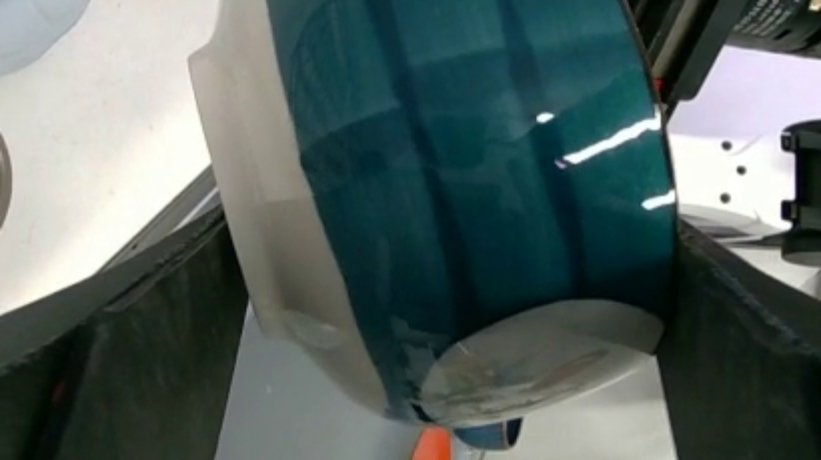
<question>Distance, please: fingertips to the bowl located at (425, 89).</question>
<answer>49 millimeters</answer>
